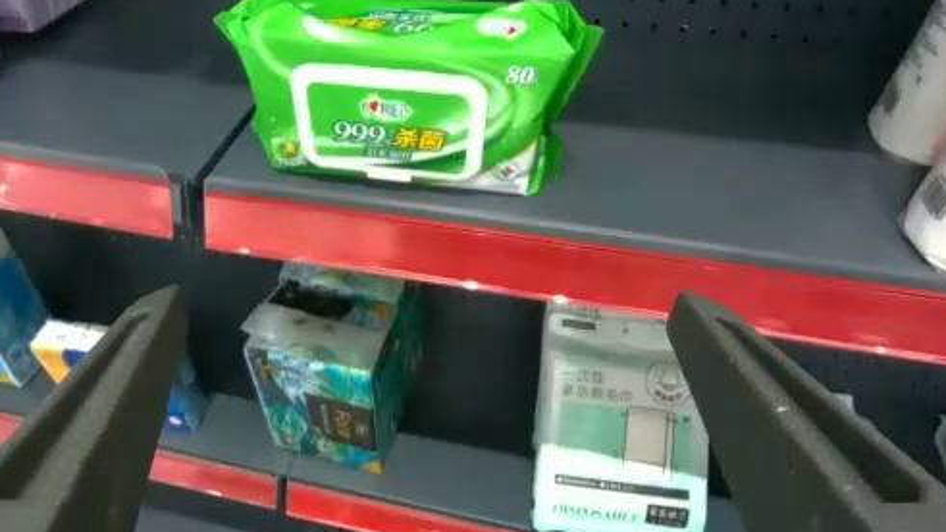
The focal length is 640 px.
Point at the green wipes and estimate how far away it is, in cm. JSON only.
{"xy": [407, 87], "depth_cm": 35.7}
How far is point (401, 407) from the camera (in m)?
0.737
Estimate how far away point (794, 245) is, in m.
0.374
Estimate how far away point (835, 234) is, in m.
0.383
